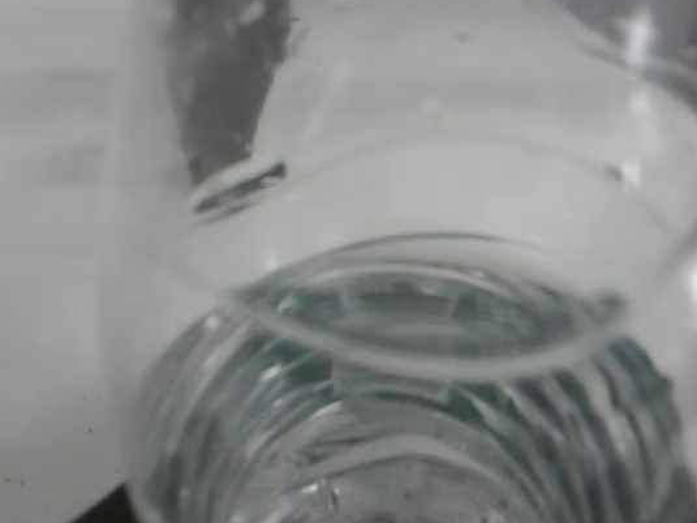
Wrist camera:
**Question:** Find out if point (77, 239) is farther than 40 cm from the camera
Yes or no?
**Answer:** no

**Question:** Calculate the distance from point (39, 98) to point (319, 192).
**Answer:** 18.8 cm

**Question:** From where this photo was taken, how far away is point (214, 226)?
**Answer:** 27.2 cm

